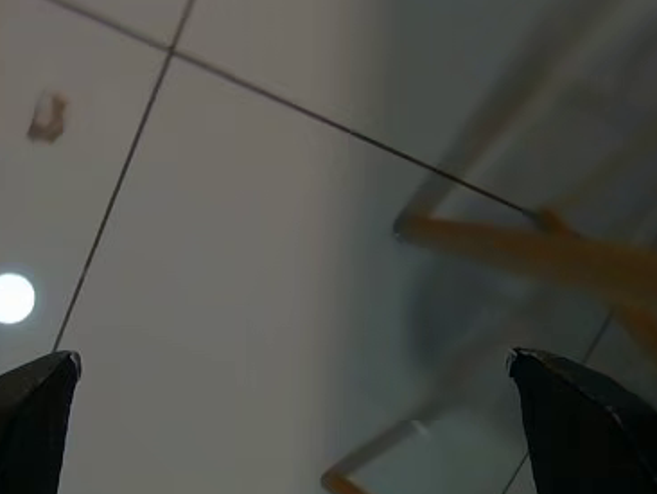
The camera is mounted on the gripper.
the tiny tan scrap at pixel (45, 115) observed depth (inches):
24
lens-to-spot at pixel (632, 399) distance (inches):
4
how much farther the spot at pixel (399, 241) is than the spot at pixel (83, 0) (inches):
8
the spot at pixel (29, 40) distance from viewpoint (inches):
23
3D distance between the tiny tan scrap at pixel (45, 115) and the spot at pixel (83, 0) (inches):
4
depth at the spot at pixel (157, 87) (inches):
25
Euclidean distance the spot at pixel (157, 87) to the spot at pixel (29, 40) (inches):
4
